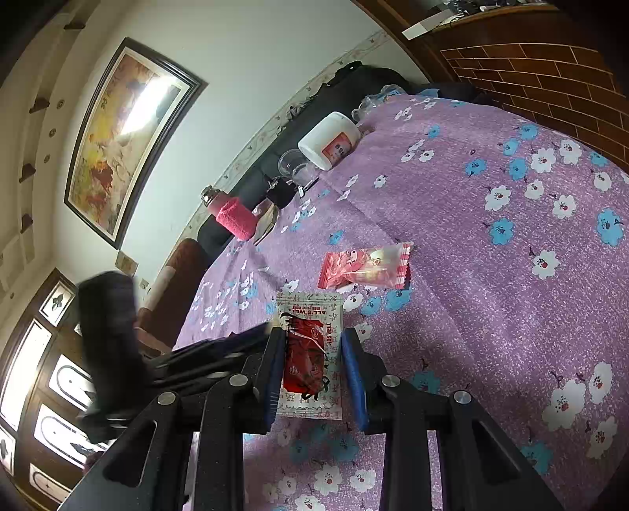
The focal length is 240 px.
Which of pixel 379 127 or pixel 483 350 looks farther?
pixel 379 127

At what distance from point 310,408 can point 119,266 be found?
118.96 inches

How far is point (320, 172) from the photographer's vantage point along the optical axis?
489 millimetres

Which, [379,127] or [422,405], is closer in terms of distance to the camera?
[422,405]

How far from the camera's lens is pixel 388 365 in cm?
14.5

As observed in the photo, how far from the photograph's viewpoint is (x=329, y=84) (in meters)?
1.169

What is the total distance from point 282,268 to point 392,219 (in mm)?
181

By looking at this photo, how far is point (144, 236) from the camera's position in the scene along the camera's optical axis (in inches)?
76.31

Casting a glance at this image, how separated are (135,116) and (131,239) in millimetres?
1232

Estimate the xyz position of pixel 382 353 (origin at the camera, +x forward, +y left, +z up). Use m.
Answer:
(0.155, -0.049, -0.056)

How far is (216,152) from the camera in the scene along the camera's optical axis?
1527mm

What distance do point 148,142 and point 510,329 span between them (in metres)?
2.167

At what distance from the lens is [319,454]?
0.135m

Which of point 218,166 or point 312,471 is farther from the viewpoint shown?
point 218,166

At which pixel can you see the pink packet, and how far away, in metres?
[366, 267], 0.195 metres

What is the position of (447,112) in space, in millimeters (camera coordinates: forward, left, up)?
(234, -183, 214)

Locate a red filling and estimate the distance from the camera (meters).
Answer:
(309, 354), 0.116 meters

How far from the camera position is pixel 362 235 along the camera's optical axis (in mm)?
253

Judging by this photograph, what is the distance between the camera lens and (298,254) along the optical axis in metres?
0.340
